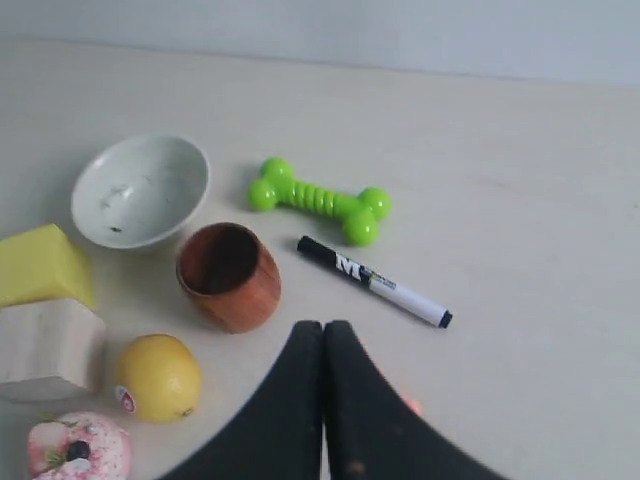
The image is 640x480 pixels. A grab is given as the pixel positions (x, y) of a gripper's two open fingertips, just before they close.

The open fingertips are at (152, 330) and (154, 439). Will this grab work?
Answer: Yes

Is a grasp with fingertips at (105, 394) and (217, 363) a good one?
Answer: Yes

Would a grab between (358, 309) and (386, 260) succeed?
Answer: Yes

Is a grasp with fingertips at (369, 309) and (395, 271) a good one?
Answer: Yes

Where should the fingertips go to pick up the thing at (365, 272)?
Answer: [[359, 299], [380, 266]]

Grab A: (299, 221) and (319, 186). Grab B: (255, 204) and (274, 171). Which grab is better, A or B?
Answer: A

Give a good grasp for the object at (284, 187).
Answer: [[308, 231], [328, 183]]

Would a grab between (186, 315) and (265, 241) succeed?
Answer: Yes

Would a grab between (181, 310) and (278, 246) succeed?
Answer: Yes

